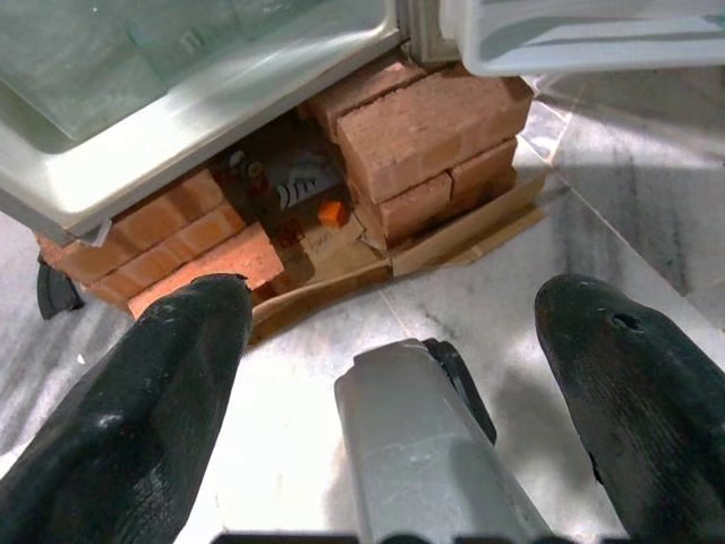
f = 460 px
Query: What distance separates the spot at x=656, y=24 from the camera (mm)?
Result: It's roughly 362 mm from the lens.
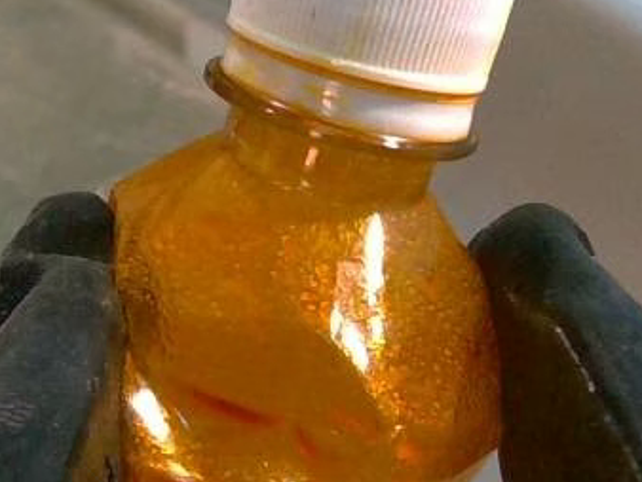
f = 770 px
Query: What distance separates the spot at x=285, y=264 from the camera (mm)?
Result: It's roughly 79 mm from the lens.
